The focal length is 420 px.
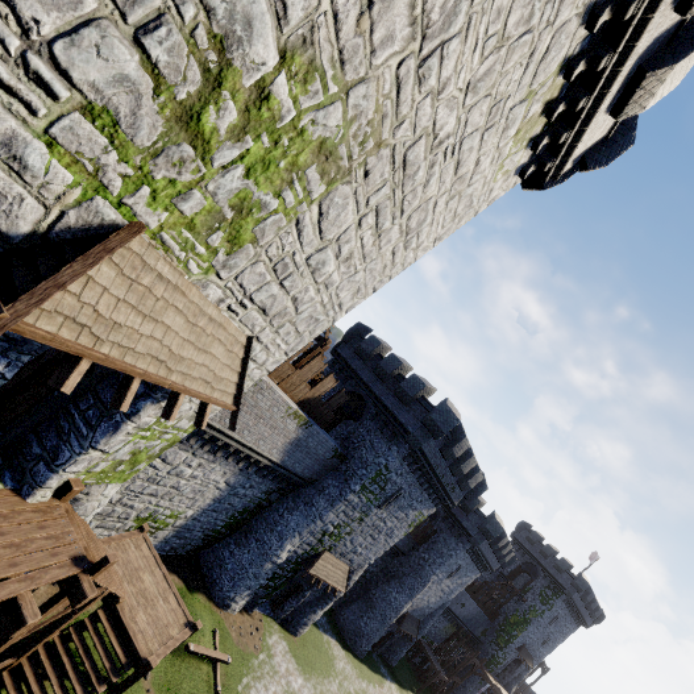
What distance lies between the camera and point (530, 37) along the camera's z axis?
6786 millimetres

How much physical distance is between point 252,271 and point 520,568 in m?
68.3

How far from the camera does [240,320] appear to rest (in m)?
7.95

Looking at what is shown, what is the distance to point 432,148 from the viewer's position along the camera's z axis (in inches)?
296

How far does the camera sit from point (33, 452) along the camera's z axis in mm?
7757

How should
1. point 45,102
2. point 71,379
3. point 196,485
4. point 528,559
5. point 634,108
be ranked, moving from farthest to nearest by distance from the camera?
point 528,559 → point 196,485 → point 634,108 → point 71,379 → point 45,102

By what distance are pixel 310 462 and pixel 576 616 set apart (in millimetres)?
57898

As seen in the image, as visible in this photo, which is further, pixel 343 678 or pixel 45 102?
pixel 343 678

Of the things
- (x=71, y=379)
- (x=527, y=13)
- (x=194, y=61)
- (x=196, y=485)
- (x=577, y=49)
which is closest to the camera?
(x=194, y=61)

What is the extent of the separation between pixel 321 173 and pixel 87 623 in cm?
1322

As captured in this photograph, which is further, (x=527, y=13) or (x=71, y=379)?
(x=527, y=13)

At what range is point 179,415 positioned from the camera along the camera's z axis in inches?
377

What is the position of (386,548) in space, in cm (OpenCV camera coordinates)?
(283, 1473, 3089)

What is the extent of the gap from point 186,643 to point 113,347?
19460 millimetres

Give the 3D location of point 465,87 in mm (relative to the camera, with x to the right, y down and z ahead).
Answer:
(1868, -4116, 6725)

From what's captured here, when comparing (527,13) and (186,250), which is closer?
(186,250)

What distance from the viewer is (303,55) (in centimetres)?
441

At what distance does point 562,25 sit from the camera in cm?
713

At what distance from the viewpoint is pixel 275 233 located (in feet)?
21.4

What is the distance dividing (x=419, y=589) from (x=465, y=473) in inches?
662

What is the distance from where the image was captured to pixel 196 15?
11.4 feet

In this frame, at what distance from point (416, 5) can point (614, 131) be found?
33.2ft

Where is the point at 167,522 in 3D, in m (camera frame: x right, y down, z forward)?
(-8.33, 8.11, 19.35)
